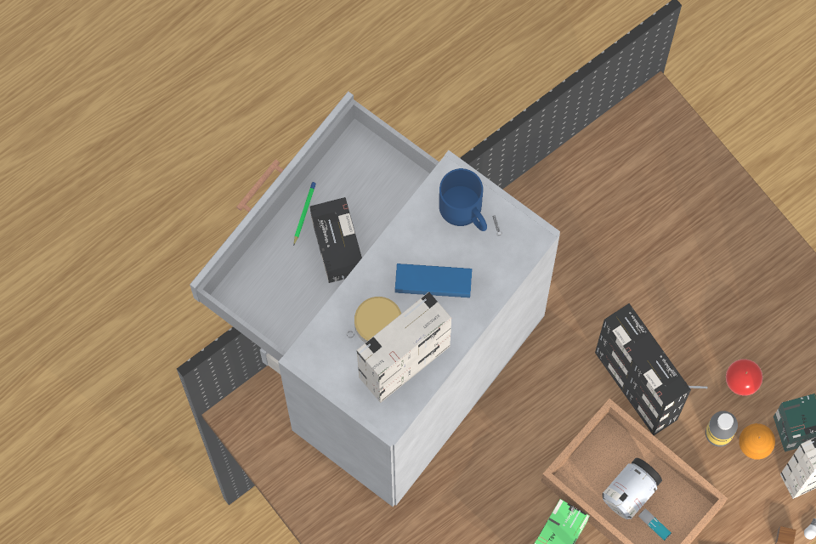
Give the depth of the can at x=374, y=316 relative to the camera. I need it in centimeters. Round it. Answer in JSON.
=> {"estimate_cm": 474}
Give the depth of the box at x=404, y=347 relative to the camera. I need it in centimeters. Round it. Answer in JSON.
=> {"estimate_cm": 454}
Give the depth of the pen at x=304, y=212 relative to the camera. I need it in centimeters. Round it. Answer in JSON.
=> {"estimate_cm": 493}
